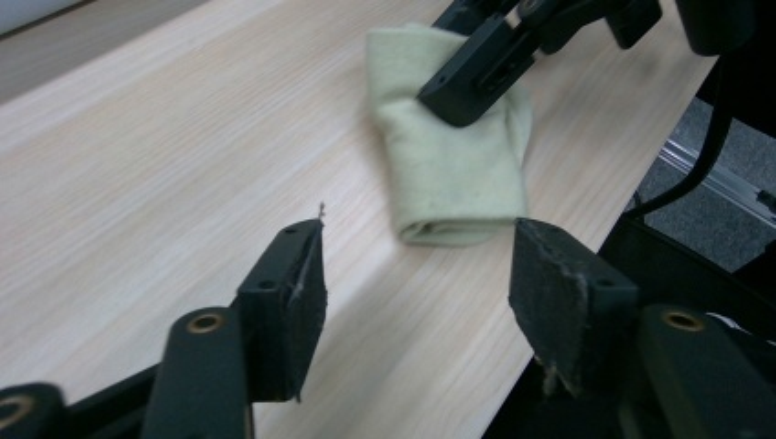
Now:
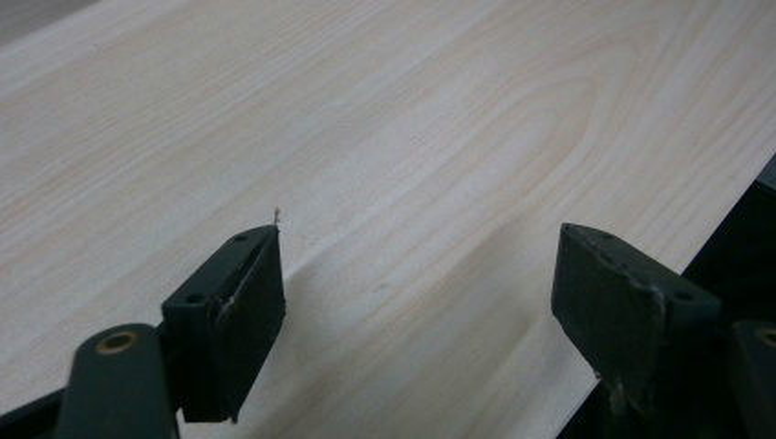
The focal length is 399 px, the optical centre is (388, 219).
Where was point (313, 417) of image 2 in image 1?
out of view
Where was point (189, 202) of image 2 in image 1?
[42, 344]
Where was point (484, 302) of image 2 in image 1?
[343, 420]
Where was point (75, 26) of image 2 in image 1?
out of view
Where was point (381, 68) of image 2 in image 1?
[252, 186]
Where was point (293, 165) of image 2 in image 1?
[159, 294]
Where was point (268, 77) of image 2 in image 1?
[137, 202]
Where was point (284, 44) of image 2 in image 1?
[156, 166]
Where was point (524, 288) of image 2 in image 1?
[381, 400]
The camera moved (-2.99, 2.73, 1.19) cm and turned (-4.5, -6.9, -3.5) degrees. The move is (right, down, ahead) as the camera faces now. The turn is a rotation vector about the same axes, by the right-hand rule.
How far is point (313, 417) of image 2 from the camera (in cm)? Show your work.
Same point in image 1: out of view, so can't triangulate
Estimated depth: about 10.1 cm
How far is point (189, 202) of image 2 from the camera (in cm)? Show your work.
Same point in image 1: (42, 344)
Lens distortion: small
Corrected for the turn = (42, 344) rotated by (4.5, 6.9, 3.5) degrees = (119, 283)
Shift in y = 283 - 202 = 81 px
Pixels from centre = 283 - 219 = 64 px
Depth = (focal length * move down - pixels from centre * move ahead) / shift = (399 * 2.73 - 64 * 1.19) / 81 = (1089.27 - 76.16) / 81 = 1013.11 / 81 = 12.5 cm
